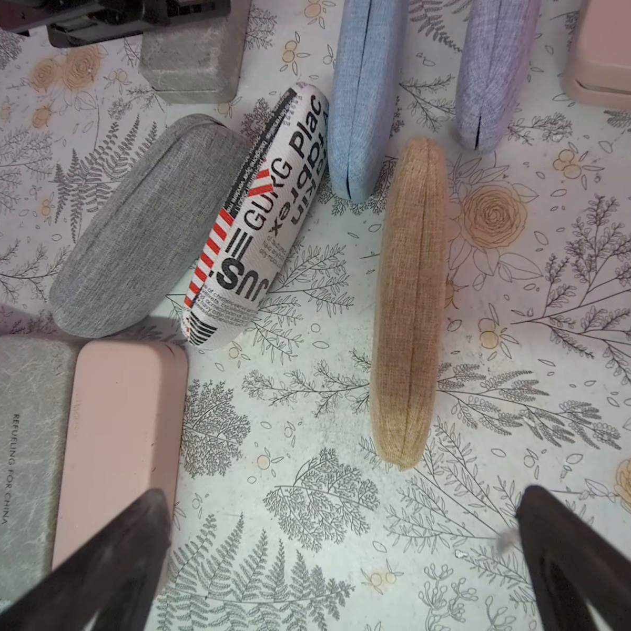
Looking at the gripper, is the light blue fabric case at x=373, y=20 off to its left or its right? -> right
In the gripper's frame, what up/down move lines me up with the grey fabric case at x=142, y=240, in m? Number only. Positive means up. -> 0.026
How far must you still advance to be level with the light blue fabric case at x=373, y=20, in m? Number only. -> 0.176
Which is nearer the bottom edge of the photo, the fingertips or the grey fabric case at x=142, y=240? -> the fingertips
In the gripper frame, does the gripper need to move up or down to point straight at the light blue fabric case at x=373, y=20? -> up
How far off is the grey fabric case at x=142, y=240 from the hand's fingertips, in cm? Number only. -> 20.2
